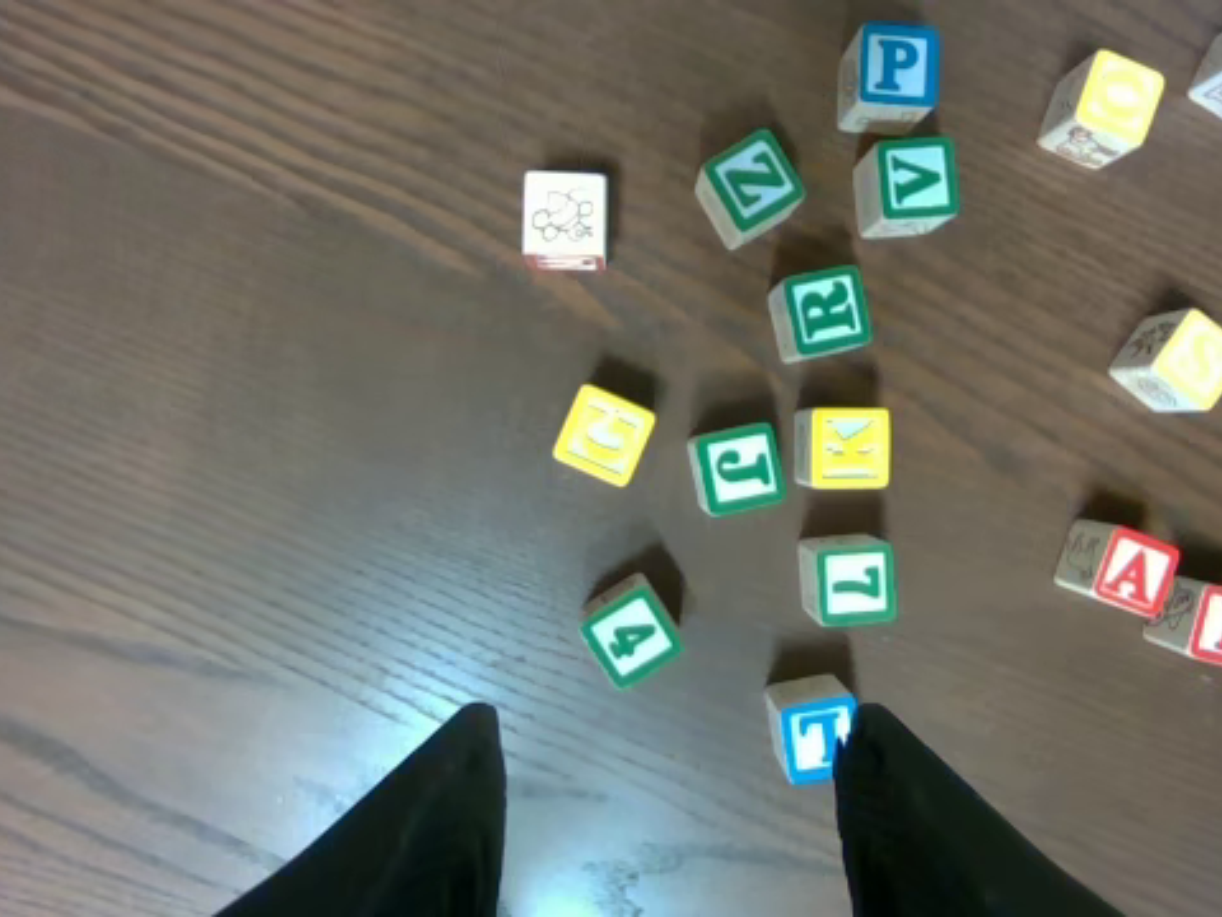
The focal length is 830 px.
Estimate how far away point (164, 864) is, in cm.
32.9
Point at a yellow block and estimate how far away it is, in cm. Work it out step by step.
Location: (599, 441)
Edge pixels: (565, 420), (643, 451)
Size in pixels = √((643 − 565)² + (451 − 420)²) = 84 px
True size ≈ 3.1 cm
Distance = focal length × true size / size in pixels = 830 × 3.1 / 84 = 30.6 cm
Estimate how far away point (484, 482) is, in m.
0.333
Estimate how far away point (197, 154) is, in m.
0.322
